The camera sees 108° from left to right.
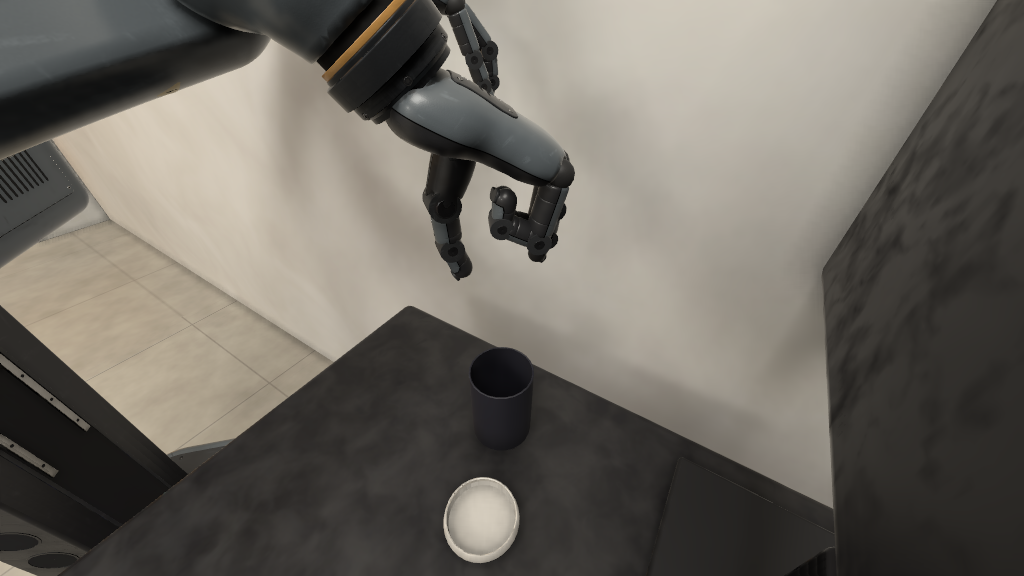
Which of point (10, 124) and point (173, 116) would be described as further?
point (173, 116)

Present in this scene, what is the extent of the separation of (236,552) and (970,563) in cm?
50.0

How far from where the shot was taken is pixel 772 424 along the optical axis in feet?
1.84

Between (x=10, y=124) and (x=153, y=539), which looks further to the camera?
(x=153, y=539)

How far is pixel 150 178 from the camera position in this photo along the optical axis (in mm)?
1536

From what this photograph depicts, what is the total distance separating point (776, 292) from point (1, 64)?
600 mm

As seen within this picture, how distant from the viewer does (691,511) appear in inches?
14.80

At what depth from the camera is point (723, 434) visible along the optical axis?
0.62 meters

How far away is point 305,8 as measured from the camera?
0.467 feet

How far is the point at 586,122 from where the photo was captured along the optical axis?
0.47 m

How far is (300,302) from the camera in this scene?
4.472ft

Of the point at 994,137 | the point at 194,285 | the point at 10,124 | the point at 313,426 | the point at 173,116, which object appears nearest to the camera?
the point at 10,124

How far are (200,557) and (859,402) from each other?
21.92 inches

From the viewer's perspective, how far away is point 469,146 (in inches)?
7.36

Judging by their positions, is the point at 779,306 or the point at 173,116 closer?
the point at 779,306

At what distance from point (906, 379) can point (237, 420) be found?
5.490ft

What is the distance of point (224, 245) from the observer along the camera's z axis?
1482 millimetres

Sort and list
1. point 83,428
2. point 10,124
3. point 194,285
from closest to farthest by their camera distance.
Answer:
point 10,124 < point 83,428 < point 194,285

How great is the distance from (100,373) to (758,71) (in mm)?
2225

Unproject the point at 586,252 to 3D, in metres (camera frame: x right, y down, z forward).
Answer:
(0.115, -0.055, 0.577)

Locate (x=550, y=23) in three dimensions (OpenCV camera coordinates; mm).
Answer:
(45, -308, 435)

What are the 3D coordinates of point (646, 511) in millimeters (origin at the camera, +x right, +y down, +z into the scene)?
(139, 230, 385)
